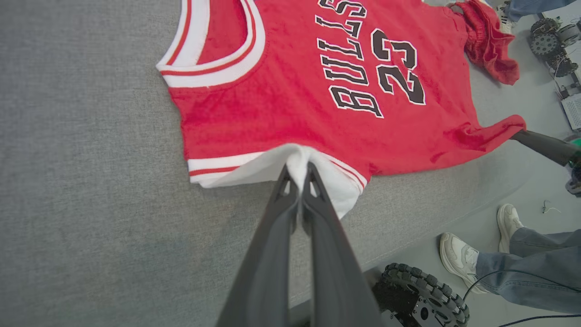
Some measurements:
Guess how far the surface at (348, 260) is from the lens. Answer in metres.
0.06 m.
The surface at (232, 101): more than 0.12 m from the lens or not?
Yes.
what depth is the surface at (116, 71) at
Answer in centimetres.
15 cm.
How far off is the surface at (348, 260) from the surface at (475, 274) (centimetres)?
90 cm.
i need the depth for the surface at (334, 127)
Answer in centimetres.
21 cm.
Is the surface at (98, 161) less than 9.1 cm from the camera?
No.
